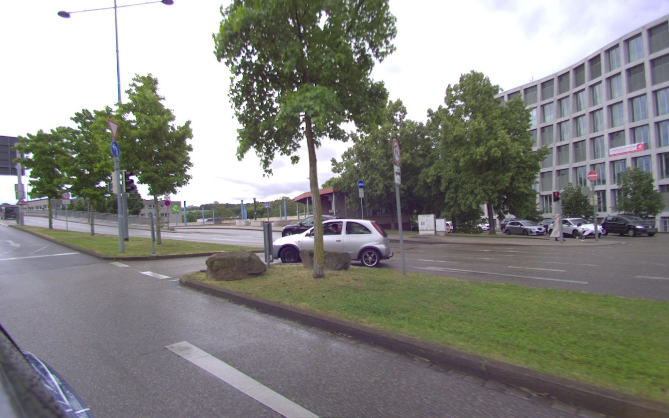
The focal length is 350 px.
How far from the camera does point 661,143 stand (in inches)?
1598

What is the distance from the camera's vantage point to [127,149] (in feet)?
47.2

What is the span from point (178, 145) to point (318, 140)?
1141 centimetres

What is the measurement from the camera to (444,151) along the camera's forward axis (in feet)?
87.5

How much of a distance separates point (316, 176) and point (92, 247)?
1300 centimetres

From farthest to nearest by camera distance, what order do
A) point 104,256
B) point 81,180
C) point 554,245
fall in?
point 81,180 > point 554,245 > point 104,256

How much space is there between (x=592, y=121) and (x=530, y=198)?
113ft

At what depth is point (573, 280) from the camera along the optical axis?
8.12m

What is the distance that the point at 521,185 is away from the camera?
2286 centimetres

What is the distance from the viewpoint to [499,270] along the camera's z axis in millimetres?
9751

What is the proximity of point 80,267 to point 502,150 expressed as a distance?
21053 mm

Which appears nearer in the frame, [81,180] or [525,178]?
[81,180]

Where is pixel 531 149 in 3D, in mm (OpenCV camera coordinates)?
(15124, -4244, 26061)

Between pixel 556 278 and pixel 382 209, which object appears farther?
pixel 382 209

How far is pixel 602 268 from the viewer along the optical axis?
9.79m

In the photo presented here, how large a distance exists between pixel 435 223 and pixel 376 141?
9.65 meters

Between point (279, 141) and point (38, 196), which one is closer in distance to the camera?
point (279, 141)

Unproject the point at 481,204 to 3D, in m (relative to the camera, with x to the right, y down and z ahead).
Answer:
(9.89, -0.21, 22.64)

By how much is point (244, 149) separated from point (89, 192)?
57.2ft

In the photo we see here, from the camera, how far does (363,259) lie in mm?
10094

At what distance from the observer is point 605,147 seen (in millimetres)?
46022

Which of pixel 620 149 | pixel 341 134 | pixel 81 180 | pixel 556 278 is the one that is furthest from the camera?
pixel 620 149

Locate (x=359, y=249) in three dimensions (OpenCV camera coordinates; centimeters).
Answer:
(88, 117, 1014)
